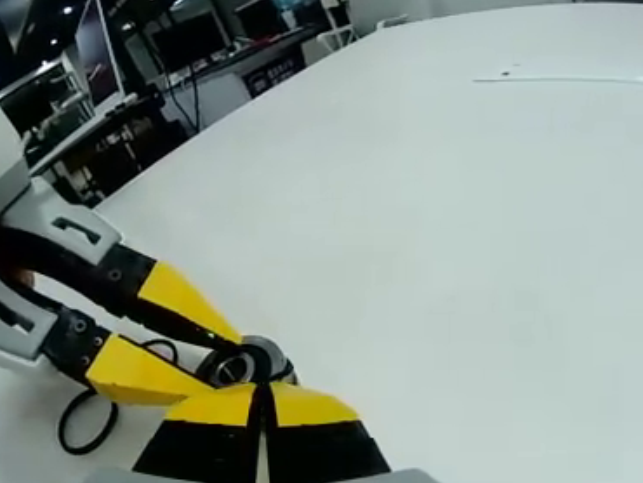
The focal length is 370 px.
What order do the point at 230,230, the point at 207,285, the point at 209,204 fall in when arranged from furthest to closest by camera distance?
the point at 209,204 > the point at 230,230 > the point at 207,285

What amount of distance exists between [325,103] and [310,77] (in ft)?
0.757

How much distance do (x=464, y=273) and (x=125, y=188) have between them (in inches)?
19.56

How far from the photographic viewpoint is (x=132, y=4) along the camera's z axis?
3.682m

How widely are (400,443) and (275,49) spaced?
7.139 ft

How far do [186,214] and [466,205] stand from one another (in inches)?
9.71

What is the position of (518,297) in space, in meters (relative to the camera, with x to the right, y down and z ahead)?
(0.085, 0.025, 0.140)

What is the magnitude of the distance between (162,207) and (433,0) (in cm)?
108.3

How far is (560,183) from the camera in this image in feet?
0.599

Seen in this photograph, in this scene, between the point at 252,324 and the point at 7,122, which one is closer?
the point at 7,122

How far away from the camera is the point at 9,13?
519 mm

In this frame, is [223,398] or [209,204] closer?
[223,398]

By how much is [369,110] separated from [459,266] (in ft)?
0.893

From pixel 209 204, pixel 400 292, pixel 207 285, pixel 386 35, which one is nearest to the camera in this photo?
pixel 400 292

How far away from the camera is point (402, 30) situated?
0.810 m

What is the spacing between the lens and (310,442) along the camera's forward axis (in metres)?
0.080

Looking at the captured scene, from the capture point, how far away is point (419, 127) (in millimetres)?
308

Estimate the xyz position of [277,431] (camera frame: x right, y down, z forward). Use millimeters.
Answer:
(-9, 48, 84)

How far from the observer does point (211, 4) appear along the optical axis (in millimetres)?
3434

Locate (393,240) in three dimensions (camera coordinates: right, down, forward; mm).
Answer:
(40, 0, 200)

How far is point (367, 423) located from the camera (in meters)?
0.122

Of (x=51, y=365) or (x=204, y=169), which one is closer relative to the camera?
(x=51, y=365)

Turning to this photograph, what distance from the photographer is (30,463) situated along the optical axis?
13.0cm
